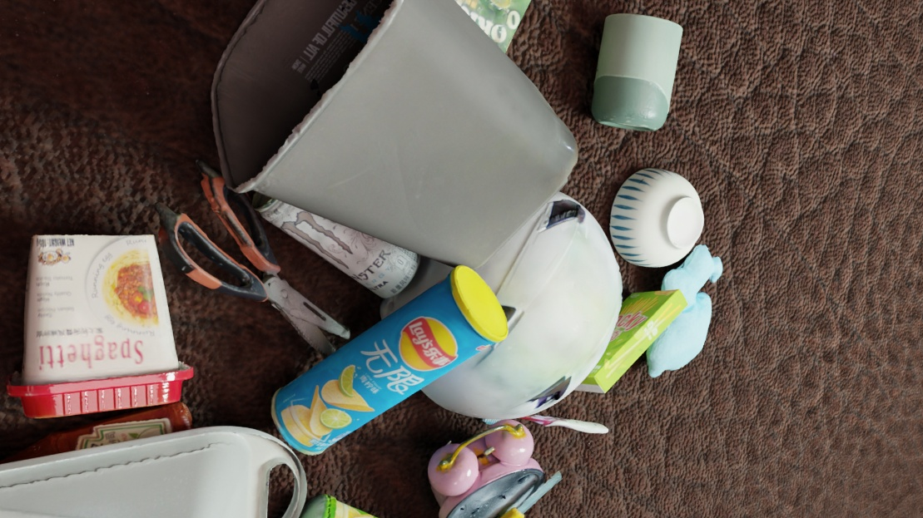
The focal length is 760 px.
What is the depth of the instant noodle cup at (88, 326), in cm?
56.4
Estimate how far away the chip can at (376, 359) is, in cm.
65.5
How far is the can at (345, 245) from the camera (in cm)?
67.3
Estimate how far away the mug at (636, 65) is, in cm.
81.6
